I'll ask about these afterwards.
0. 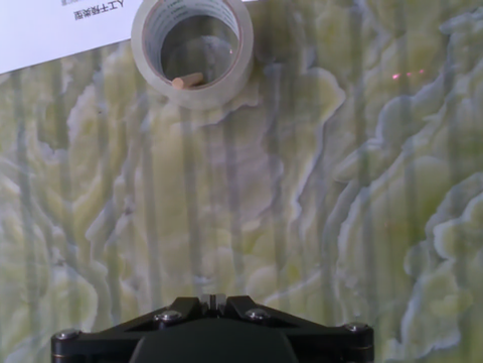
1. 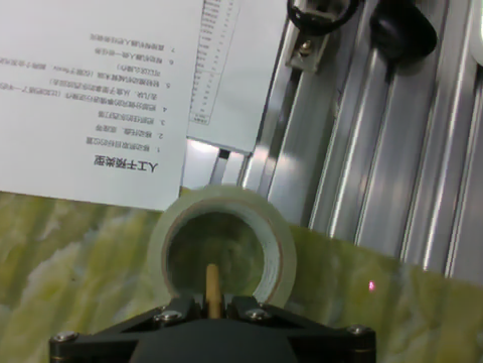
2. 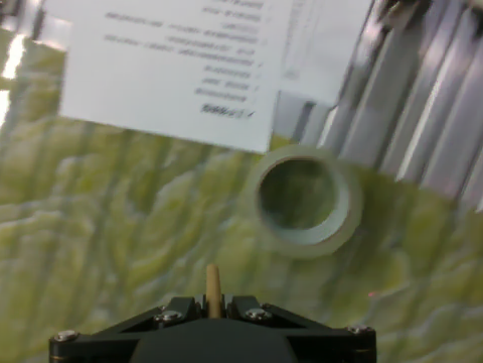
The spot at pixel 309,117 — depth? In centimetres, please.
44.0
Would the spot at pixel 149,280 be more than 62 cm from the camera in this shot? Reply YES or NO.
NO
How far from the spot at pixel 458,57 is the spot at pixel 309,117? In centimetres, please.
14.4
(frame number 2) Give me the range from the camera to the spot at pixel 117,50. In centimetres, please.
44.2
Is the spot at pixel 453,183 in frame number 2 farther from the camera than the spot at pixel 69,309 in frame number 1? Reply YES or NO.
YES
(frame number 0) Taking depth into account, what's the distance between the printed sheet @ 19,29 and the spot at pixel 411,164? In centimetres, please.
38.6
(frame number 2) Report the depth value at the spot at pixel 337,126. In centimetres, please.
43.9
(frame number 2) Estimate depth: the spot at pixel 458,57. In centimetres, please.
42.6
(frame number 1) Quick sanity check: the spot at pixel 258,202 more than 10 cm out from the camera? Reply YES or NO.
YES
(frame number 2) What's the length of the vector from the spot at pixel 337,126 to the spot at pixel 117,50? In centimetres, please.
22.7
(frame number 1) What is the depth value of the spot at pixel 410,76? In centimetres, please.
41.0
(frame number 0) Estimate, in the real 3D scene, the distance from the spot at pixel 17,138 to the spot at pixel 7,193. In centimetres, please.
5.5
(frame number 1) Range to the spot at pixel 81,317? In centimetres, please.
34.4
